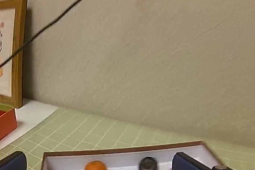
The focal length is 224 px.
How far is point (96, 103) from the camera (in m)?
0.66
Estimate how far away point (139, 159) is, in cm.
43.0
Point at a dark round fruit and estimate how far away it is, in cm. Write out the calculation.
Location: (147, 166)
Edge pixels: (138, 167), (158, 167)
Apparent size = 158 − 138 = 20 px
Actual size ≈ 3.7 cm
Depth = focal length × actual size ÷ apparent size = 224 × 3.7 ÷ 20 = 41.4 cm
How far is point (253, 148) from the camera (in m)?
0.47
